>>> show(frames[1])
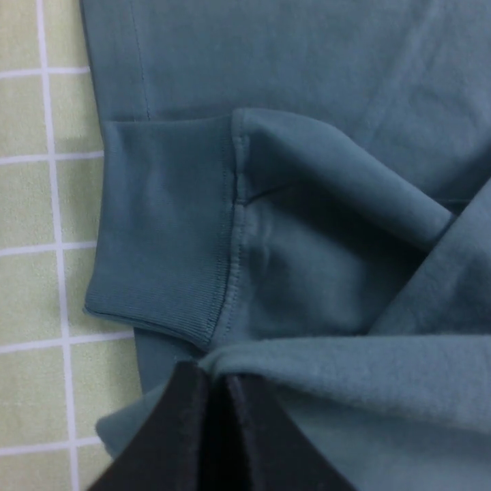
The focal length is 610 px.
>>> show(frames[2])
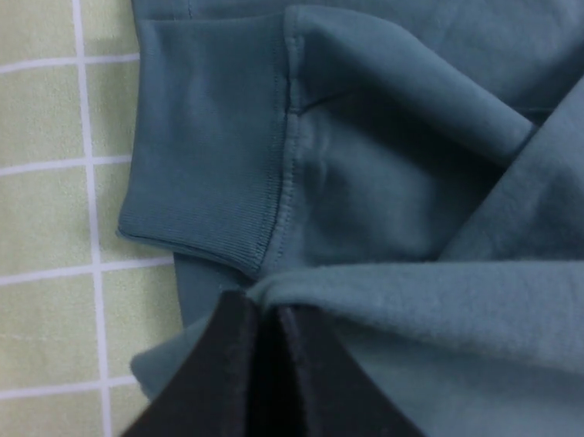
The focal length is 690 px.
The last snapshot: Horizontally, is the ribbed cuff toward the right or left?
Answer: Left
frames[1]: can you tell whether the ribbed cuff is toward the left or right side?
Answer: Left
